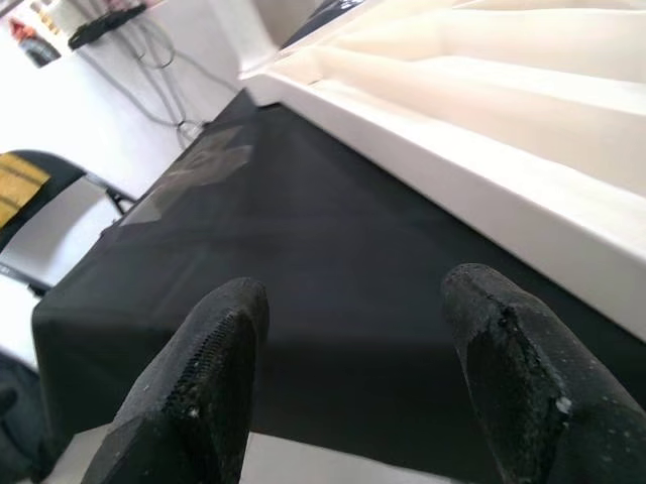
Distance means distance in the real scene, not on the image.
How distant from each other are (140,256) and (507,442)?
1.072ft

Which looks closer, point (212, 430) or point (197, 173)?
point (212, 430)

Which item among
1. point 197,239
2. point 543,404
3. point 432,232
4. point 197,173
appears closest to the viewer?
point 543,404

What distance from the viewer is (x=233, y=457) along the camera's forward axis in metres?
0.071

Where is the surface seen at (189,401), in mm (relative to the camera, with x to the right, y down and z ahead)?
(-20, 25, 61)

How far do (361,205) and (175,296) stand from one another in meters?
0.137

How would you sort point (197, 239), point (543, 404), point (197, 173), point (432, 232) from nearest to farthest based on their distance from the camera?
point (543, 404)
point (432, 232)
point (197, 239)
point (197, 173)

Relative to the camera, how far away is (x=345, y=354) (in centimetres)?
18.0

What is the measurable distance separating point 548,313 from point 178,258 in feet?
0.921

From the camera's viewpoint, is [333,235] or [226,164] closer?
[333,235]

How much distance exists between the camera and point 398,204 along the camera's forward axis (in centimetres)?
24.7

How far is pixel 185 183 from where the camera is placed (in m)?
0.434

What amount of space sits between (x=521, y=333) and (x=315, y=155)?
298 mm

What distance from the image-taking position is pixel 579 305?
149 millimetres

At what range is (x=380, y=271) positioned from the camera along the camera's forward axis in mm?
206

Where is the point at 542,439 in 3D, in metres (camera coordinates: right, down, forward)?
(0.034, 0.031, 0.062)

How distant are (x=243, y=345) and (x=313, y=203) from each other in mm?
215

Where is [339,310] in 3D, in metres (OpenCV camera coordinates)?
(0.008, 0.035, 0.197)

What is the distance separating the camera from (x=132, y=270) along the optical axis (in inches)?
12.86

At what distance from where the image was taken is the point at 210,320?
3.01 inches

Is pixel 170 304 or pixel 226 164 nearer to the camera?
pixel 170 304

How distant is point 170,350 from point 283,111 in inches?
18.00

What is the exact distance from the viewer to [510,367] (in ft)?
0.226
